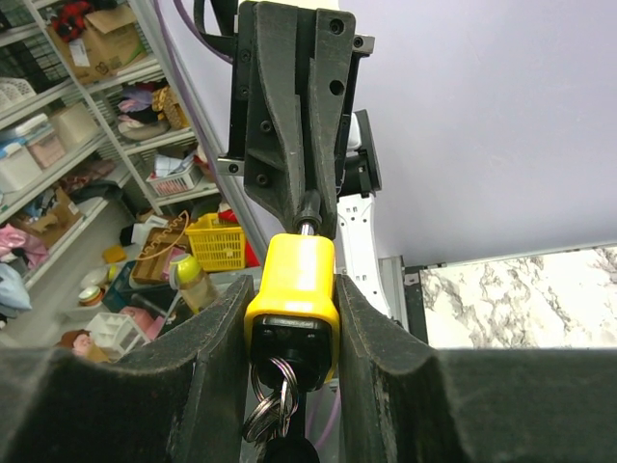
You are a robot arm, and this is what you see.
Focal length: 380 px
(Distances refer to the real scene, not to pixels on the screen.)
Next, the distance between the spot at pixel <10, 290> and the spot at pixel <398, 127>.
Straight-line distance, the spot at pixel <10, 290> to the spot at pixel <398, 127>: 1.720 m.
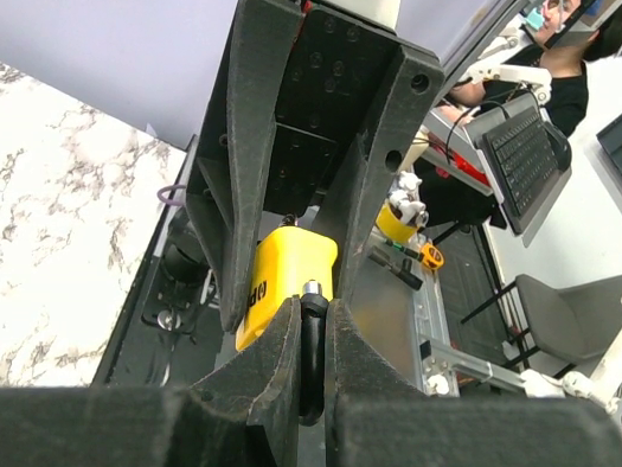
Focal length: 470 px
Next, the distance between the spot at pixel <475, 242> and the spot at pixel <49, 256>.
Straight-line distance, the spot at pixel <475, 242> to the spot at pixel <49, 256>: 2.744 m.
